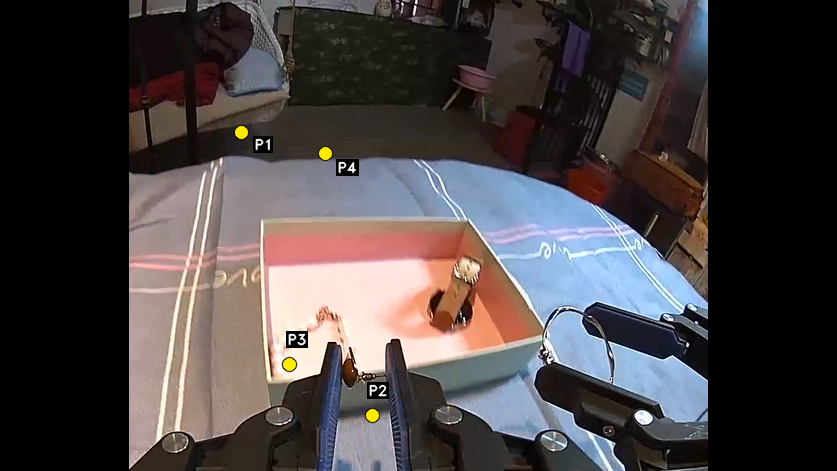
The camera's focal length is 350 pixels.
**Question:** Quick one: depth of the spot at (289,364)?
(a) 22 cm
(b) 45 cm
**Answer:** (a)

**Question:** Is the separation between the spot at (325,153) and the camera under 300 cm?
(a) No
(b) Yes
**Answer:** (b)

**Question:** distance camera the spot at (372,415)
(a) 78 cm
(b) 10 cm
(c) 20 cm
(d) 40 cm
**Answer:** (c)

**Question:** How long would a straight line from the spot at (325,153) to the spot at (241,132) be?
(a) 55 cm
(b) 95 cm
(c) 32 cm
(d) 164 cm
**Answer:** (a)

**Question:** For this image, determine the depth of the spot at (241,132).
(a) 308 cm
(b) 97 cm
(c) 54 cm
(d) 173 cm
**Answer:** (d)

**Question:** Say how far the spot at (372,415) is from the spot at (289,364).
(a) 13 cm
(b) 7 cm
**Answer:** (b)

